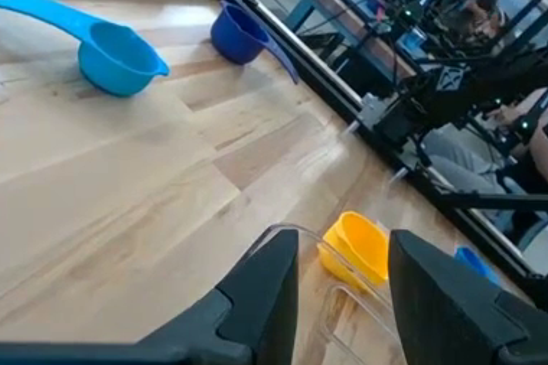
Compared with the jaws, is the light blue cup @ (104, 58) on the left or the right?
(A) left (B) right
(A) left
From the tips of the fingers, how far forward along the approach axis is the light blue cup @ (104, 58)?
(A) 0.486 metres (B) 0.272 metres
(B) 0.272 metres
